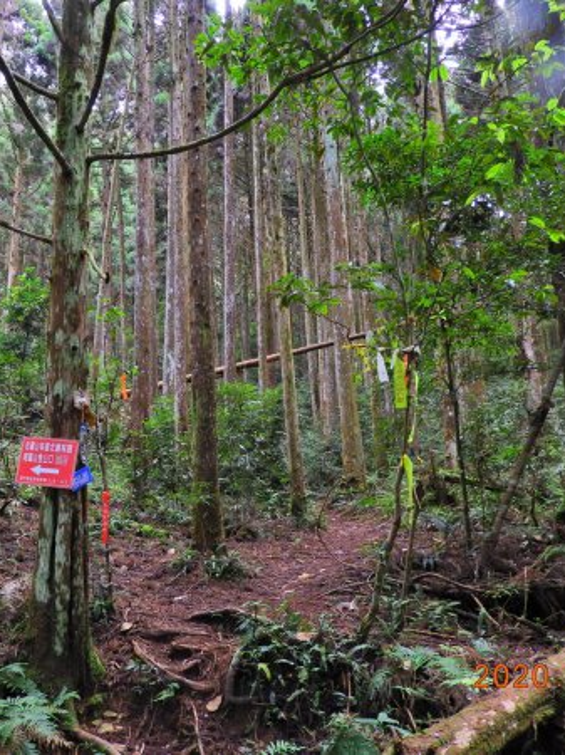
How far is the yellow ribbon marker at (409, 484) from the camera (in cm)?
333.2
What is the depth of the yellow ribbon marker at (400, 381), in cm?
346.9
